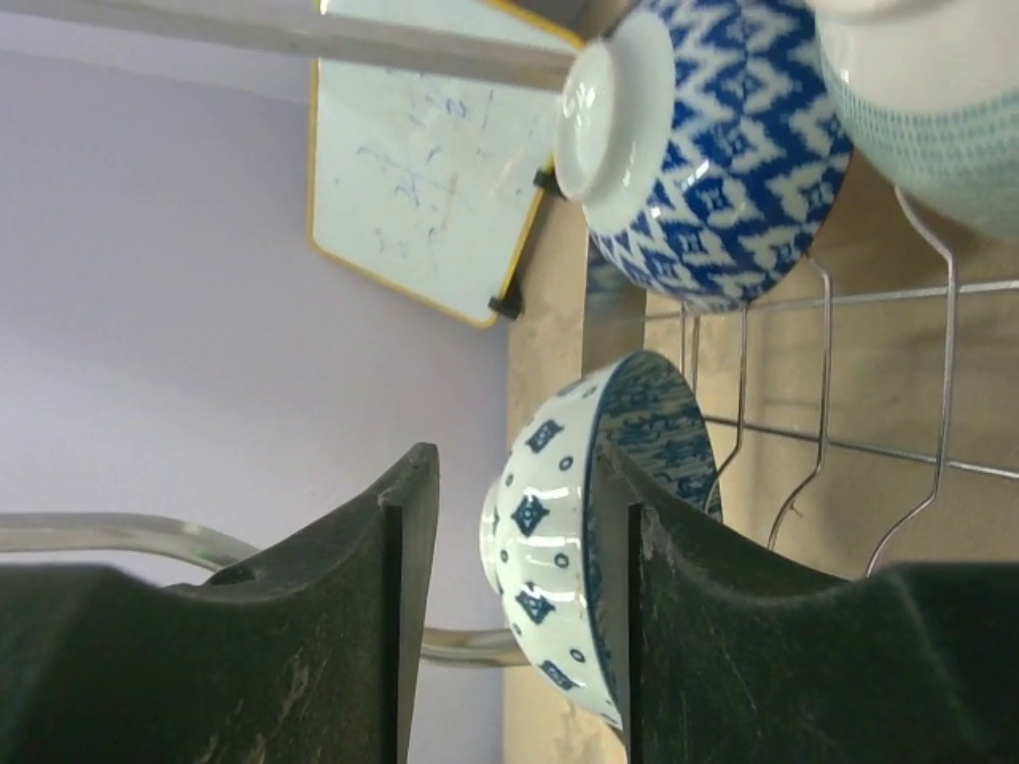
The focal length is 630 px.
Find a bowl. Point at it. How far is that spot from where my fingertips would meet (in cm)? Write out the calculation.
Where the fingertips would meet: pixel (515, 456), depth ≈ 15.0 cm
Bowl: pixel (702, 144), depth ≈ 17.2 cm
Ahead = object depth − fingertip depth = 17.2 − 15.0 = 2.2 cm
Right of the fingertips ≈ 5.2 cm
Down from the fingertips ≈ -8.4 cm
Straight-line distance = √(ahead² + right² + down²) = √(2.2² + 5.2² + (-8.4)²) = 10.1 cm
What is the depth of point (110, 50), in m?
0.584
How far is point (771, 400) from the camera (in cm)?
27.1
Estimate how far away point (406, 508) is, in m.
0.104
